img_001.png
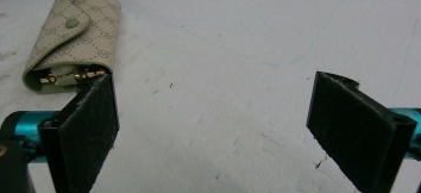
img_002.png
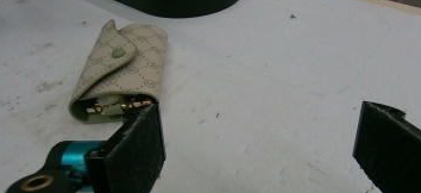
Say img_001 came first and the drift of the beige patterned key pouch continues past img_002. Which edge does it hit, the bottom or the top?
the bottom
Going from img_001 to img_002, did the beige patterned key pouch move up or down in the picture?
down
